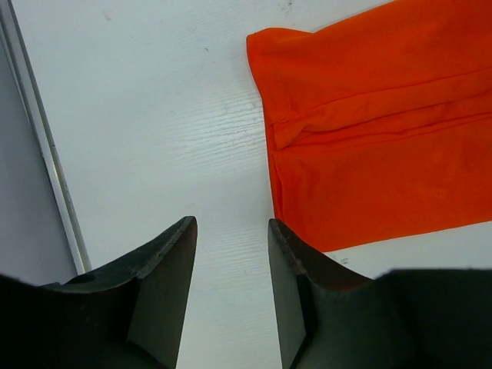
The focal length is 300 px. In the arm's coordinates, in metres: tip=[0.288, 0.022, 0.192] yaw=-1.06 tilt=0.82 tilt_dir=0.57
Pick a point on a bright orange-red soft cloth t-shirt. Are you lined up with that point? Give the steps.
Bright orange-red soft cloth t-shirt: at (377, 98)
Spot straight below the gripper: (249, 194)
Offset right in the picture ≈ 0.122 m
Offset up in the picture ≈ 0.095 m
Picture right, in the arm's axes = (cos(yaw), sin(yaw)) = (cos(-1.06), sin(-1.06)) = (0.489, -0.872)
Picture up, in the arm's axes = (-sin(yaw), cos(yaw)) = (0.872, 0.489)
Move = offset right · picture right + offset up · picture up = 0.122 · (0.489, -0.872) + 0.095 · (0.872, 0.489) = (0.142, -0.060) m
Goal = tip + move = (0.288, 0.022) + (0.142, -0.060) = (0.430, -0.038) m
Length of the move = √(0.142² + (-0.060)²) = 0.154 m
Lined up (within 0.02 m)? 0.154 ≥ 0.02, so no
